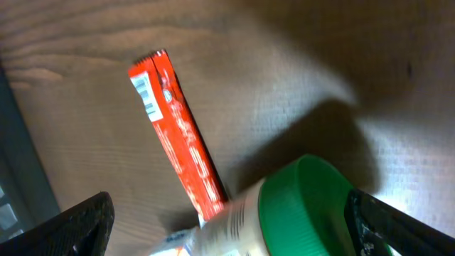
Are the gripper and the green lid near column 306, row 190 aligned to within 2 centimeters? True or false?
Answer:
False
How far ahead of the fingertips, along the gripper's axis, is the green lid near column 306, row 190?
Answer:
0.8 centimeters
